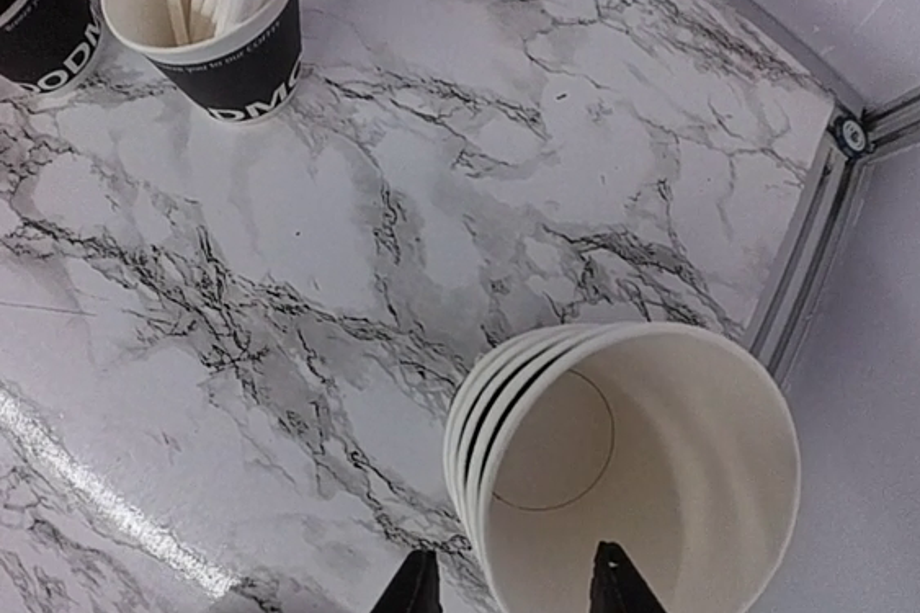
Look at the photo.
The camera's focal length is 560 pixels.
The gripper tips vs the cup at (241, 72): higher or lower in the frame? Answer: lower
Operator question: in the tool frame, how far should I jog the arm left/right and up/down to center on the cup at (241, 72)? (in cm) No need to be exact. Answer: left by 12; up by 8
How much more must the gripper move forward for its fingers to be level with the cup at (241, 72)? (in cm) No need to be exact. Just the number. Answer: 18
